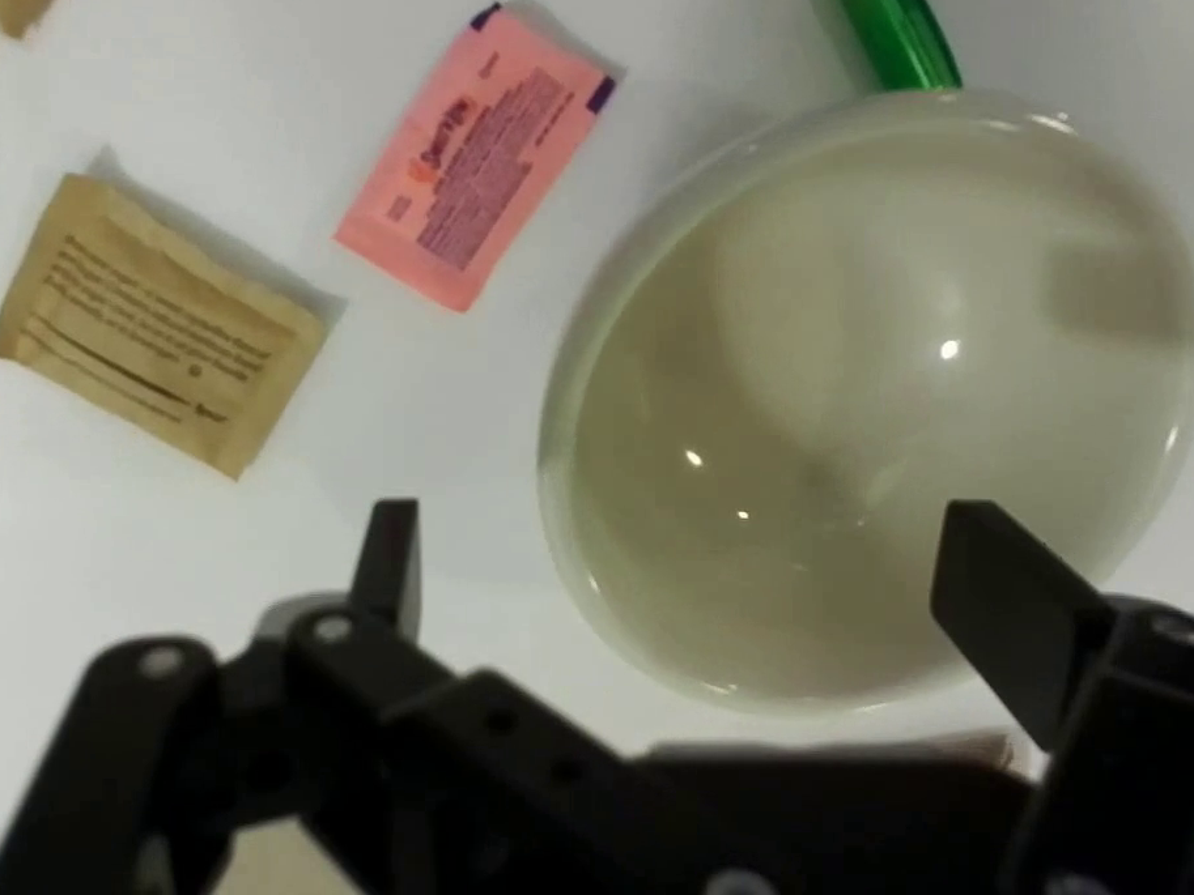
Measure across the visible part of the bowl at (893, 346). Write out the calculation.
Actual size ≈ 13.4 cm
Edges: (575, 601), (1153, 193)
Size in pixels = sqrt((1153 - 575)^2 + (601 - 193)^2) = 707 px
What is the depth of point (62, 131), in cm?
19.5
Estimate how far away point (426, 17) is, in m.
0.195
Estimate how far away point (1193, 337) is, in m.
0.193
